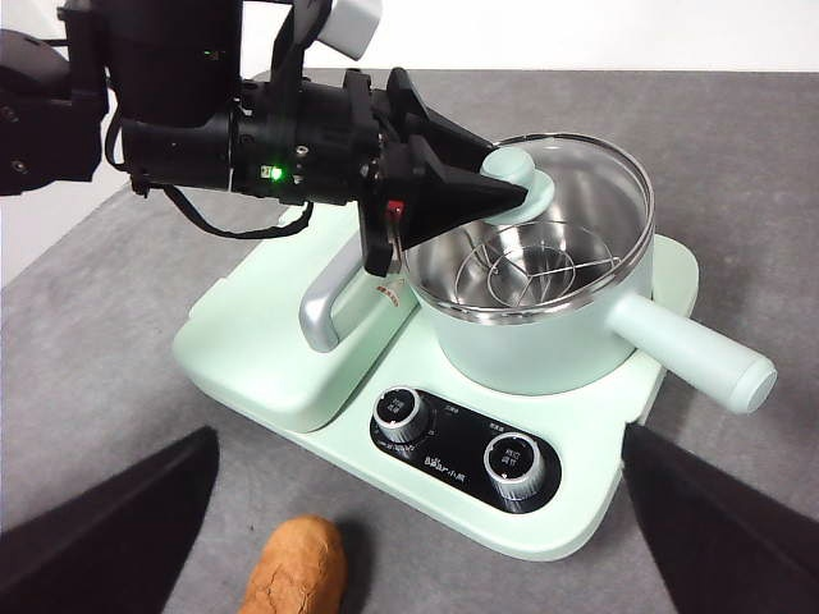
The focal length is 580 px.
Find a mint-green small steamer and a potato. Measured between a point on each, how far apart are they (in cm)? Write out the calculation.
Mint-green small steamer: pixel (538, 347), depth: about 33.8 cm
Potato: pixel (296, 568), depth: about 35.9 cm
Difference across the image: about 20.1 cm
Depth difference = 35.9 - 33.8 = 2.1 cm
Straight-line distance = sqrt(difference across the image^2 + depth difference^2) = sqrt(20.1^2 + 2.1^2) = 20.2 cm
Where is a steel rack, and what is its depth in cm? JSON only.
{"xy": [525, 274], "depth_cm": 40.0}
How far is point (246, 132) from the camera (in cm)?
29.1
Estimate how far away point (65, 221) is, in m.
0.849
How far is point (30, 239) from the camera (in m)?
0.816
